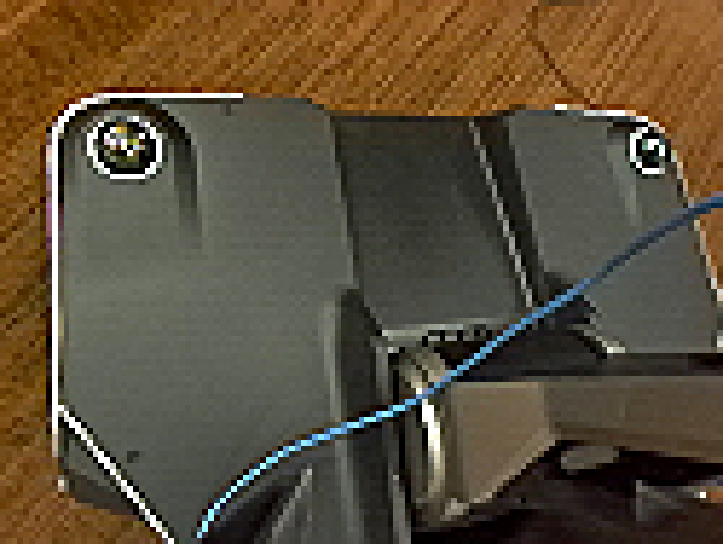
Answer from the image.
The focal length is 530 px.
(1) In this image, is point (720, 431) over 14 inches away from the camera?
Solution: No.
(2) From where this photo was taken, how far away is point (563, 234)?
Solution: 20.3 inches from the camera.
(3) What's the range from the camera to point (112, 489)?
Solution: Estimated at 14.1 inches.
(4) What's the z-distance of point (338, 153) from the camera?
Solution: Around 19.5 inches.
